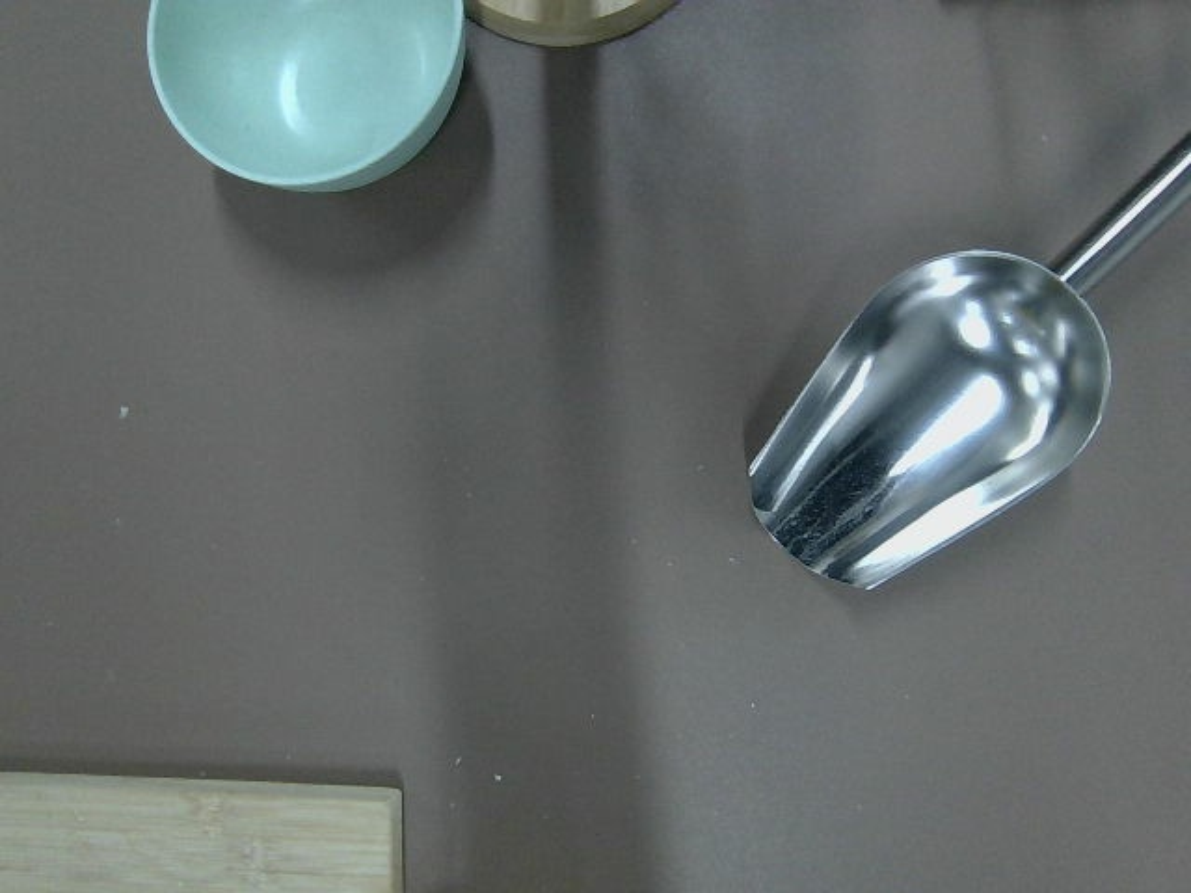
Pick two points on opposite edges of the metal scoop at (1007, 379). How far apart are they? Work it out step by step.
True span ≈ 9.4 cm
Opposite edges: (933, 260), (1062, 467)
Span in pixels = √((1062 − 933)² + (467 − 260)²) = 244 px
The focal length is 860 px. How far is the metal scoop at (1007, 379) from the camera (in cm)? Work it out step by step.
Depth = focal length × true span ÷ span in pixels = 860 × 9.4 ÷ 244 = 33.1 cm
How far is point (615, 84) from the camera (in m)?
0.390
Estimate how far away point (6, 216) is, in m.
0.423
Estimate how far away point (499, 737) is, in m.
0.384
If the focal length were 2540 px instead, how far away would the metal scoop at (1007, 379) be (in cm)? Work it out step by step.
Depth = focal length × true span ÷ span in pixels = 2540 × 9.4 ÷ 244 = 97.9 cm
